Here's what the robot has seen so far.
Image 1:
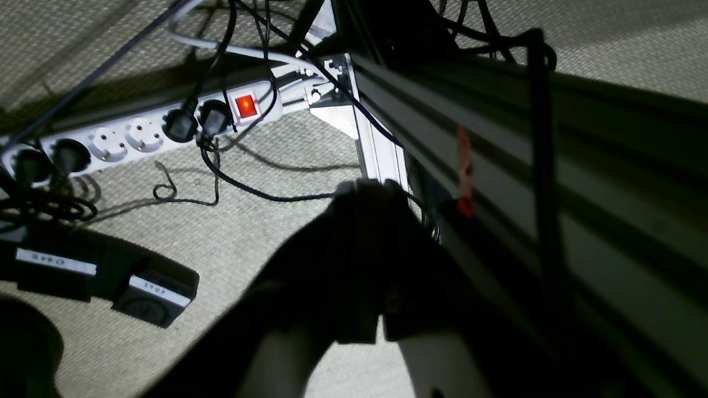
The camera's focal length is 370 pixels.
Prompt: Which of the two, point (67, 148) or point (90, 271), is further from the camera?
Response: Point (90, 271)

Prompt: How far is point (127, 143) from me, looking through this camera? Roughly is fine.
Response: Roughly 47cm

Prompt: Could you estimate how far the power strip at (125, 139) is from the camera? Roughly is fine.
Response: Roughly 47cm

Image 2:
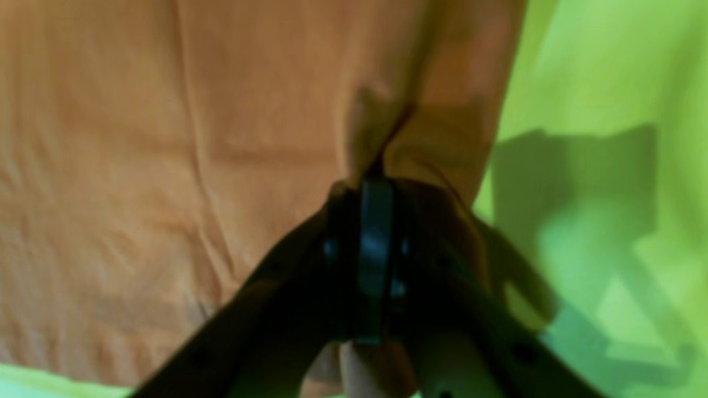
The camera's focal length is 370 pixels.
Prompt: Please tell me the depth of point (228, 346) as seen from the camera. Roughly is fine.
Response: Roughly 6cm

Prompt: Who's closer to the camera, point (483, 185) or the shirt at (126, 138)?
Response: Point (483, 185)

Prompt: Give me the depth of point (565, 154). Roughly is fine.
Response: Roughly 11cm

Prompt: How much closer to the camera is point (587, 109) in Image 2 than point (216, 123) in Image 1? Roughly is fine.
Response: 36cm

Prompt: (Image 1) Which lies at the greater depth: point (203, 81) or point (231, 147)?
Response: Point (231, 147)

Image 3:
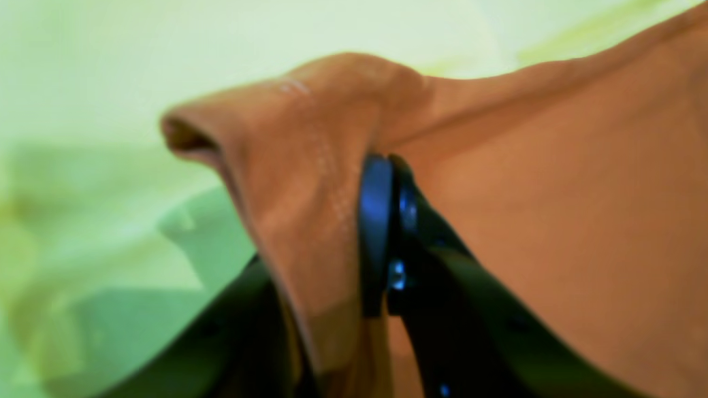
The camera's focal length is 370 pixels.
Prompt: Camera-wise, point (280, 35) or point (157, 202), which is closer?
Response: Point (157, 202)

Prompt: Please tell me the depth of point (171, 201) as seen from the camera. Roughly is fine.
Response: Roughly 14cm

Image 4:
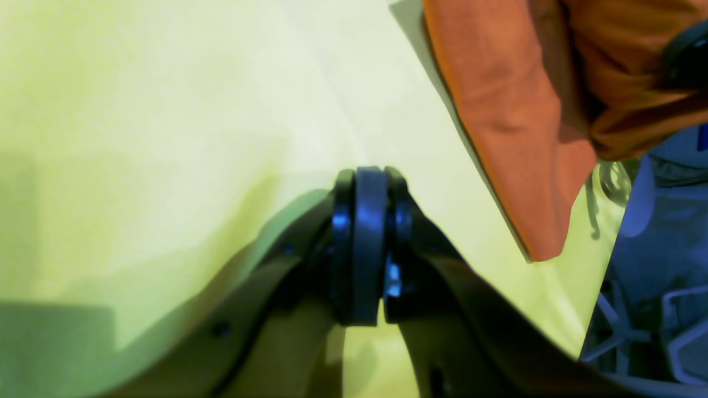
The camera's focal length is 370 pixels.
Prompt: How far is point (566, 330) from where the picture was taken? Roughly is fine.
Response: Roughly 23cm

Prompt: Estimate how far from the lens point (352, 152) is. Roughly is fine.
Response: Roughly 15cm

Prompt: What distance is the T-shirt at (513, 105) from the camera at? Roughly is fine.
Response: Roughly 20cm

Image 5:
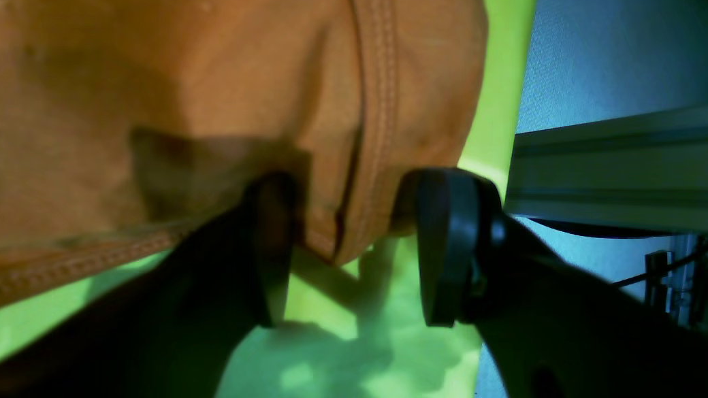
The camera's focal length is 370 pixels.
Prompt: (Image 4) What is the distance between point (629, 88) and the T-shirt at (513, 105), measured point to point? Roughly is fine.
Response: Roughly 9cm

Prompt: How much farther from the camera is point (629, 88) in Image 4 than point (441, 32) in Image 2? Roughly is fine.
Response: 11cm

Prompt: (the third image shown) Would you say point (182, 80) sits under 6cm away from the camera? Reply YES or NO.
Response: NO

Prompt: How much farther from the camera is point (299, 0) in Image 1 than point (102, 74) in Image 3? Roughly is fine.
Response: 37cm

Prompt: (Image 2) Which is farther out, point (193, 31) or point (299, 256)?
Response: Point (193, 31)

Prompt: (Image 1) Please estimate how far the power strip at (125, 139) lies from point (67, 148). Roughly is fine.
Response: Roughly 6cm

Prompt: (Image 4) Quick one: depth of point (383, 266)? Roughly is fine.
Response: Roughly 10cm

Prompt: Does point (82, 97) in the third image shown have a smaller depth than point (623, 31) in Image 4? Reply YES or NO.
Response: YES

